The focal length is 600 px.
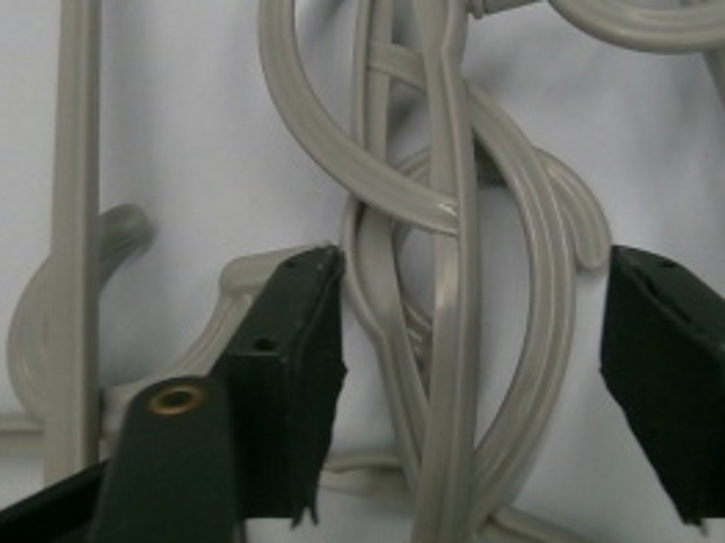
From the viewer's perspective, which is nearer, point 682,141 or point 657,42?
point 657,42

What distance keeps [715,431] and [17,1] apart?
22.7 centimetres

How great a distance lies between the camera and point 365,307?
0.456ft

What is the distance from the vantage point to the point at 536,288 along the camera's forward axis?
0.133 m

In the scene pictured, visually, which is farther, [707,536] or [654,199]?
[654,199]

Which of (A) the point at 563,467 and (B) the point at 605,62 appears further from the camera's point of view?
(B) the point at 605,62

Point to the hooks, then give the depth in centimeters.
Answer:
[657, 28], 12.6 centimeters

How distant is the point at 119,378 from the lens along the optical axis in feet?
0.519

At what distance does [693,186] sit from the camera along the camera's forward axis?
5.92 inches

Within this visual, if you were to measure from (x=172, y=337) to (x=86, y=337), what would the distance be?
20mm

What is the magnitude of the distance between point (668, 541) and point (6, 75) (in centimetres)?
22.3

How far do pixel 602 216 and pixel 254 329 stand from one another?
103mm

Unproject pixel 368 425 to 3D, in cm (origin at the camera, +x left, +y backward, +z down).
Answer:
(-0.2, -14.6, 3.7)

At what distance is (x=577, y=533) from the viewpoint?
13.1 cm

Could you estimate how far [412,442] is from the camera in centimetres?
13.2

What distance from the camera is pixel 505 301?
149mm

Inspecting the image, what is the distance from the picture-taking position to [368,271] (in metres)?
0.142

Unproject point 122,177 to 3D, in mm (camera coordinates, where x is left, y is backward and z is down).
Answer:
(68, -175, -27)
